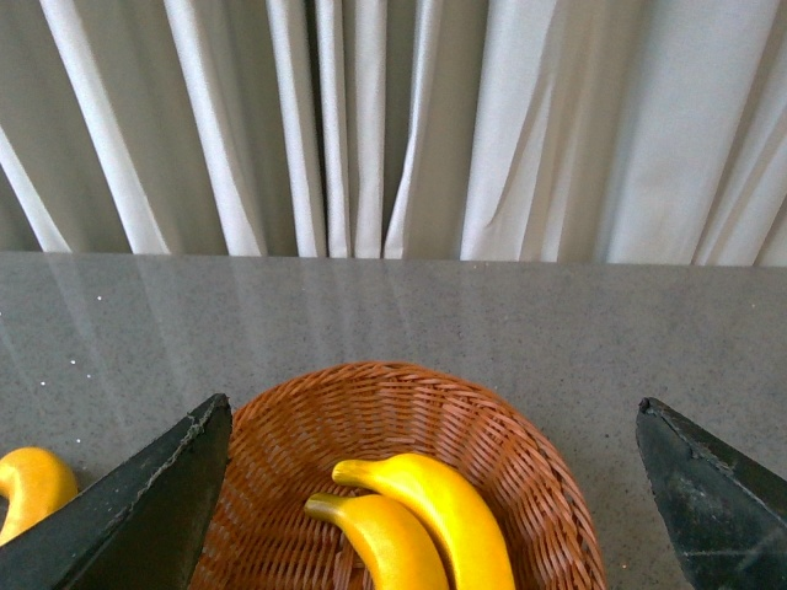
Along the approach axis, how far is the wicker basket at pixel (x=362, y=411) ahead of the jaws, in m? 0.198
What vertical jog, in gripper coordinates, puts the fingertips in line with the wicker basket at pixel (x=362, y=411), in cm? 18.3 down
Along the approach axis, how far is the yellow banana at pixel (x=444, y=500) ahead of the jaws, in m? 0.110
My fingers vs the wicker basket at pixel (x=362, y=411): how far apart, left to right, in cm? 3.2 to the left
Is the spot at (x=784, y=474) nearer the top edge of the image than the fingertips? no
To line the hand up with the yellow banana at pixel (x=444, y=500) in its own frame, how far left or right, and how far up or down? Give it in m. 0.021 to the right; 0.171 down
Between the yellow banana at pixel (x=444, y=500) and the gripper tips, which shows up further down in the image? the yellow banana at pixel (x=444, y=500)
